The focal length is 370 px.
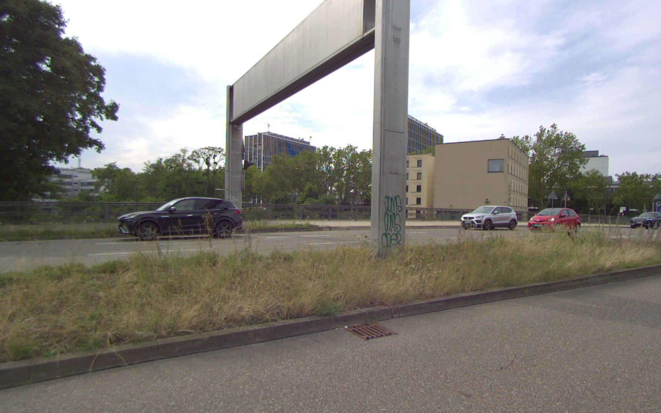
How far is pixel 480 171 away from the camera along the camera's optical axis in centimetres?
6685

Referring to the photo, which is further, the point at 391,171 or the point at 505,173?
the point at 505,173

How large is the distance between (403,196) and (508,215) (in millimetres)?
19526

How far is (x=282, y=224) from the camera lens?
777 inches

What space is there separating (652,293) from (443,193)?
65.3m

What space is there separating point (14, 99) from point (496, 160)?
66.9 meters

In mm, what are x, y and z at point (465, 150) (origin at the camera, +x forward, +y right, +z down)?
(68326, 24576, -9734)

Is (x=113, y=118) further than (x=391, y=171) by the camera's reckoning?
Yes

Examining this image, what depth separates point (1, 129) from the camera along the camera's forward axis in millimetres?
17370

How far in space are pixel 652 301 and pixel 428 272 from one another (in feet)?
12.8

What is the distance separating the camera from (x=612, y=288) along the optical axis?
7.57 meters

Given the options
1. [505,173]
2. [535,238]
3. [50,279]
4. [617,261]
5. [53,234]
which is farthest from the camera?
[505,173]

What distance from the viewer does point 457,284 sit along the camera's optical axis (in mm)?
6359

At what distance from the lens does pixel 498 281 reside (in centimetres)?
687

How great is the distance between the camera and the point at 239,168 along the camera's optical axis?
19077 millimetres

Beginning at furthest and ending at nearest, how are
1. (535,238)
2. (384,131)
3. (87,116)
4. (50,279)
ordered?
(87,116), (535,238), (384,131), (50,279)

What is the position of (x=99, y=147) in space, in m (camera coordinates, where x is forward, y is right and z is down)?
(22.45, -13.75, -3.35)

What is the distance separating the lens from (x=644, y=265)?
9.61m

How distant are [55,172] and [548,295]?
26278 millimetres

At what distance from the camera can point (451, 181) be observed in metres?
69.8

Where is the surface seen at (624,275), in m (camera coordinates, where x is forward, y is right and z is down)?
(8.94, 7.07, 1.60)

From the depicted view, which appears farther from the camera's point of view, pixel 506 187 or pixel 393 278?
pixel 506 187

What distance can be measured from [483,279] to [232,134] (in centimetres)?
1511
